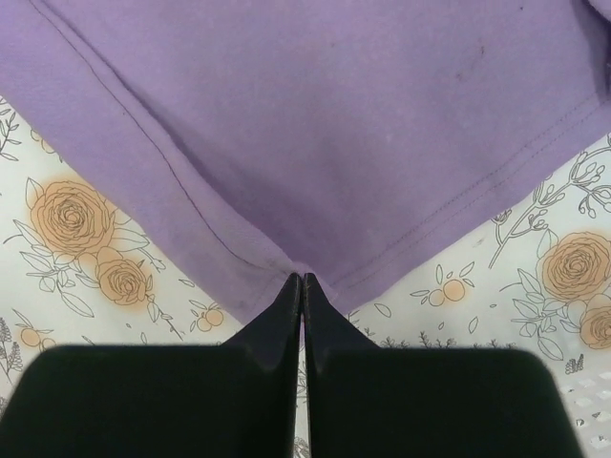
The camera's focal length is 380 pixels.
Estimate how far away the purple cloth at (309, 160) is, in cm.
18.5
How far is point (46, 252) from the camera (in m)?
0.197
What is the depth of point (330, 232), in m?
0.191
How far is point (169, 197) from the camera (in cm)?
18.4
